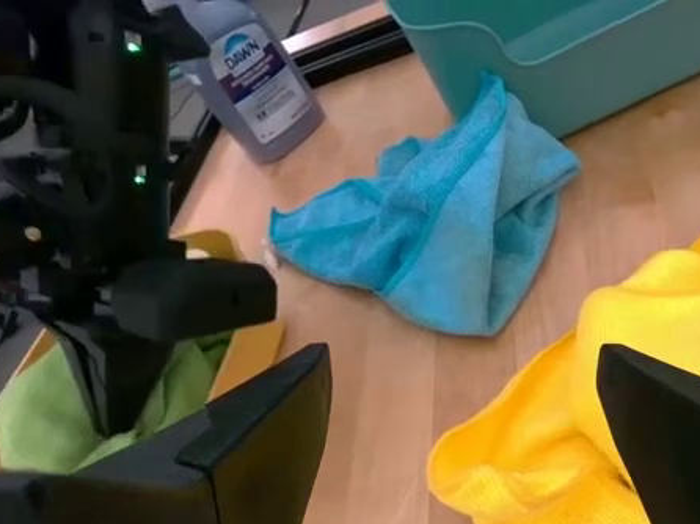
To grasp the green towel seen at (49, 441), the jaws have to slide left.
From the current fingertip position, the teal basket seen at (586, 55) is reached by moving nine centimetres to the right, nine centimetres up and twenty-six centimetres forward.
In the gripper's forward direction, the gap from the tips to the green towel seen at (49, 441) measures twelve centimetres.
